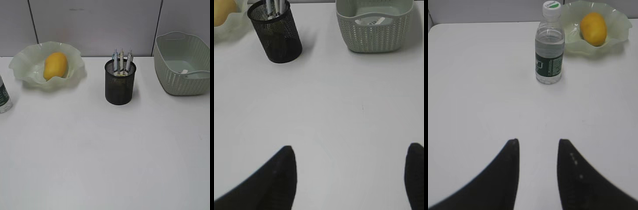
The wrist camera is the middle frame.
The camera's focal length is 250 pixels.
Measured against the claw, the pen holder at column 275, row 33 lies left.
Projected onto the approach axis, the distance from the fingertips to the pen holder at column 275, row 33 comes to 38.7 cm.
